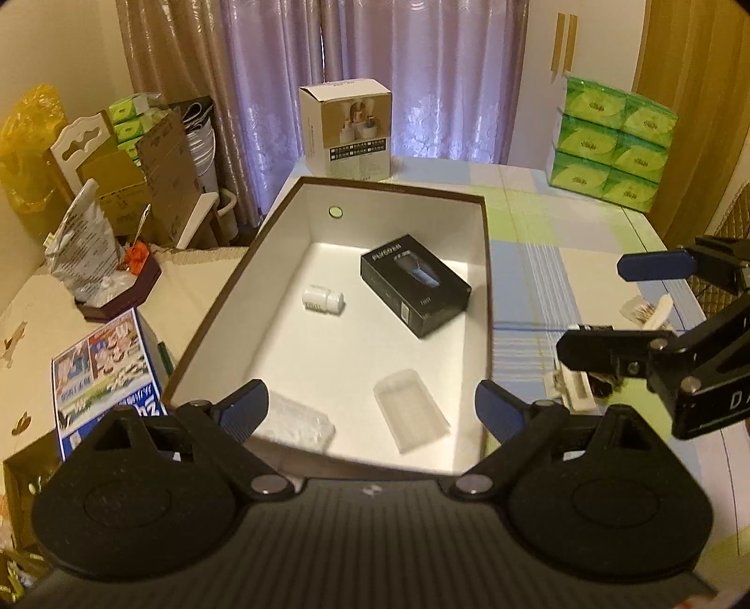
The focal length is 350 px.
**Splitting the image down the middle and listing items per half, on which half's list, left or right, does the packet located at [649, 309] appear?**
right

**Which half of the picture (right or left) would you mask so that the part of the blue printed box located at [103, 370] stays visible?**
right

